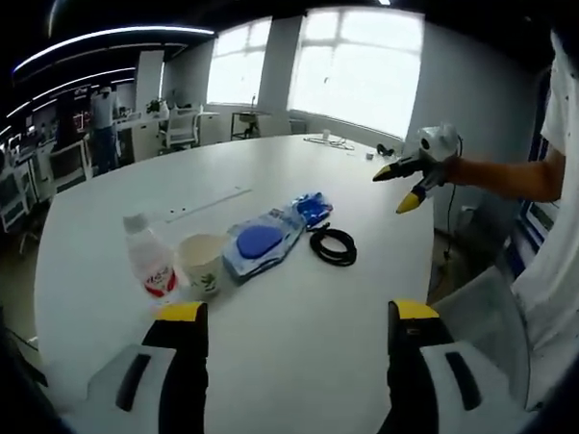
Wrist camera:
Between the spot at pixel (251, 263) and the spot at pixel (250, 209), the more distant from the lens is the spot at pixel (250, 209).
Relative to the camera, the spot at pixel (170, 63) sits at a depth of 4167 mm.
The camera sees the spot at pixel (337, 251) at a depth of 406 mm.
